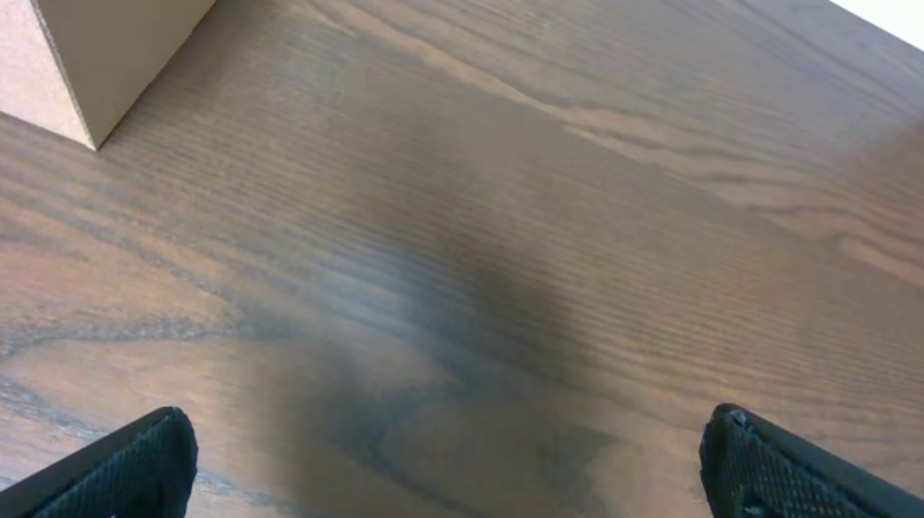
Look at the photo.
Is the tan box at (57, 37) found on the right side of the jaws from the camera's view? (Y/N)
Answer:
N
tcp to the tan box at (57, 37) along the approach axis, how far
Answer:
around 12.1 centimeters
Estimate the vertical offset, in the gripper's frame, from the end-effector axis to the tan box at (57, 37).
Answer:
up: 6.5 centimeters
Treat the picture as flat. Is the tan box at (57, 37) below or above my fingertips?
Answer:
above
